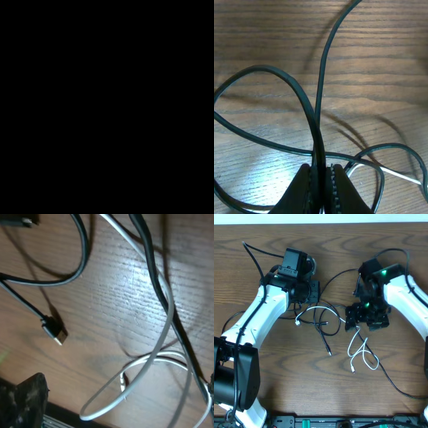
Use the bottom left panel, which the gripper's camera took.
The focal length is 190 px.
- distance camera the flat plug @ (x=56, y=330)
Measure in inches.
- Its depth is about 8.0in.
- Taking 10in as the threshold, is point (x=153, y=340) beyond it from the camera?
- no
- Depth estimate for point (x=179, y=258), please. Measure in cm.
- Close to 11.7cm.
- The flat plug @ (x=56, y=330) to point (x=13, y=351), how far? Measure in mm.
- Looks like 123mm.
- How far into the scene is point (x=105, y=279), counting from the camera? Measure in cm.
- Maybe 14.9cm.
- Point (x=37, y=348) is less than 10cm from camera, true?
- no
